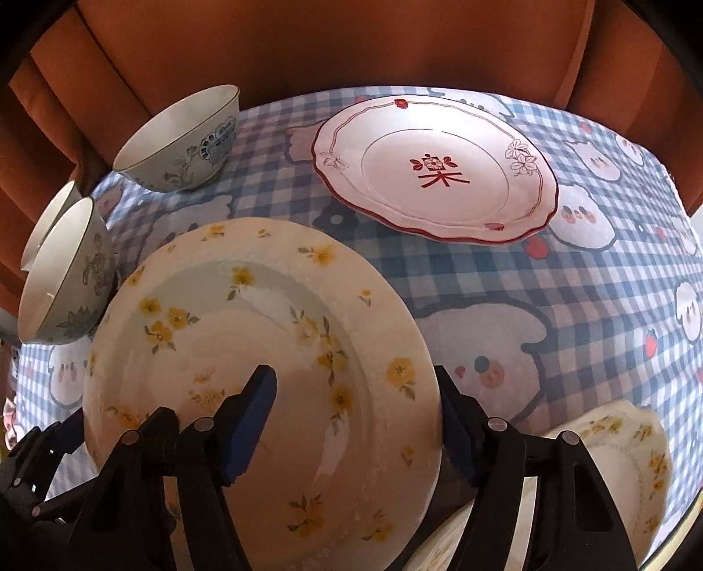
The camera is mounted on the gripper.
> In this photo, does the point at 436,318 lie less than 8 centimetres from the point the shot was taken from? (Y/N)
N
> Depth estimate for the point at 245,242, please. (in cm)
That's 12.6 centimetres.
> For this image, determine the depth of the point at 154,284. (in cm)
12.5 centimetres.
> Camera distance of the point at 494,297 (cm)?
It's roughly 14.0 centimetres from the lens.
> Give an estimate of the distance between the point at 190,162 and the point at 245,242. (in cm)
approx 9.9 centimetres
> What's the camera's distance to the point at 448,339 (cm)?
Somewhere near 13.3 centimetres.
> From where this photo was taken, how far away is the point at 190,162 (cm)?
15.2 centimetres, roughly.
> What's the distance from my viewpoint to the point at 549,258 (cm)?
The depth is 14.8 centimetres.
